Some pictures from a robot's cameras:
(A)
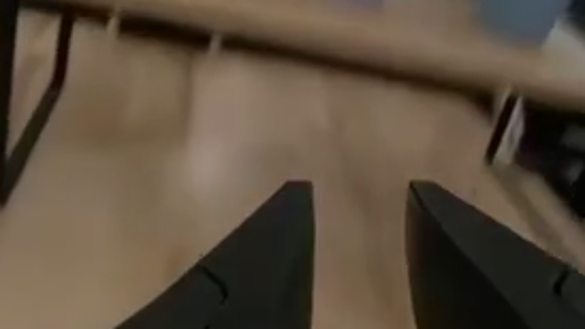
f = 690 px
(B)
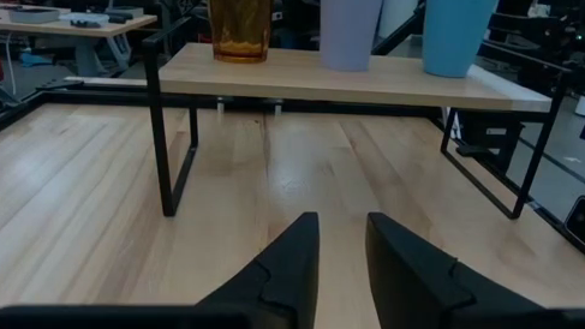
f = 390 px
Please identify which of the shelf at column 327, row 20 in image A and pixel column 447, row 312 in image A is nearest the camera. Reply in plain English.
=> Of the shelf at column 327, row 20 in image A and pixel column 447, row 312 in image A, the one in front from the camera's view is pixel column 447, row 312 in image A.
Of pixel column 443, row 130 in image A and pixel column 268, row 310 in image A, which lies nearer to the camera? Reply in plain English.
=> When pixel column 443, row 130 in image A and pixel column 268, row 310 in image A are compared by distance to the camera, the closer is pixel column 268, row 310 in image A.
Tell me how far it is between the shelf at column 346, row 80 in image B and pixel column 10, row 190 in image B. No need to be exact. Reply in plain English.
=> A straight line from the shelf at column 346, row 80 in image B to pixel column 10, row 190 in image B would be 15 in long.
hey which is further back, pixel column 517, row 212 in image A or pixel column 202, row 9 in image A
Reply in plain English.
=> From the camera's viewpoint, the farther of pixel column 517, row 212 in image A and pixel column 202, row 9 in image A is pixel column 517, row 212 in image A.
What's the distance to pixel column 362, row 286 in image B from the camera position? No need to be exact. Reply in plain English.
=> The camera is separated from pixel column 362, row 286 in image B by 14 in.
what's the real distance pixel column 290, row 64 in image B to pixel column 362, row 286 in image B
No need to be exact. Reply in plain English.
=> The estimated distance from pixel column 362, row 286 in image B to pixel column 290, row 64 in image B is 10 in.
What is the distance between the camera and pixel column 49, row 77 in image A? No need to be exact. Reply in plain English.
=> Measured from the camera, pixel column 49, row 77 in image A is 23 in away.
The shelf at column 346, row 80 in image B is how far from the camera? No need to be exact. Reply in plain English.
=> The shelf at column 346, row 80 in image B lies at roughly 16 in from the camera.
